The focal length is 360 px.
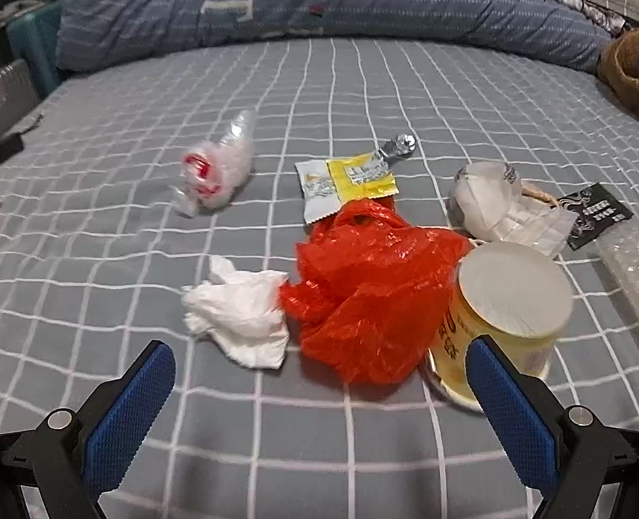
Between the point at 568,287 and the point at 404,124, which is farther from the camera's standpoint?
the point at 404,124

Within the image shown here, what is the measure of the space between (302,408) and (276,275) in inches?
3.10

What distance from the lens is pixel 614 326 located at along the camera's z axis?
0.673ft

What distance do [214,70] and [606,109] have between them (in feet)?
2.638

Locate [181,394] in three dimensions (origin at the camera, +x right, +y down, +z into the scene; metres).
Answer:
(-0.081, 0.080, 0.191)

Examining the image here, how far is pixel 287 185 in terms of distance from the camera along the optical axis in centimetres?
32.8

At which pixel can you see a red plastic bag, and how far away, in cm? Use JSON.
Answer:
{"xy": [368, 288], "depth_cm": 16.8}

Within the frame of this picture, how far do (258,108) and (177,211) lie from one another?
0.233 m

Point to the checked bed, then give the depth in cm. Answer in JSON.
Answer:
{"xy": [87, 224], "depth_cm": 30.5}

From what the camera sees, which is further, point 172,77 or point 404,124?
point 172,77

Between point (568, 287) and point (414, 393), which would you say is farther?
point (414, 393)

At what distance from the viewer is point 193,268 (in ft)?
0.857

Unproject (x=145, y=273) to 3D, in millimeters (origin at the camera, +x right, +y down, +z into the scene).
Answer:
(-134, 12, 257)

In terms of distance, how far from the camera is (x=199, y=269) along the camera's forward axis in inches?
10.24

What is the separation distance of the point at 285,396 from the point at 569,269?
0.801ft

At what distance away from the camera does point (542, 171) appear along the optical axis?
346 millimetres

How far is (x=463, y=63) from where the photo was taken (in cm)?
63.1

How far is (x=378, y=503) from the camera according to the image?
15.0 centimetres

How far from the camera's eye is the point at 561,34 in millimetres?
626
